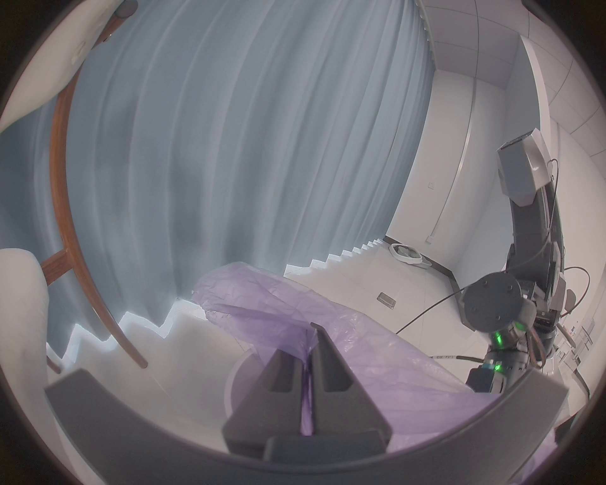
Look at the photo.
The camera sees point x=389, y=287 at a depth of 41.8 in.
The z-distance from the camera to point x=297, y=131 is 21.5 in.
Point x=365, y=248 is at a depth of 64.9 in.
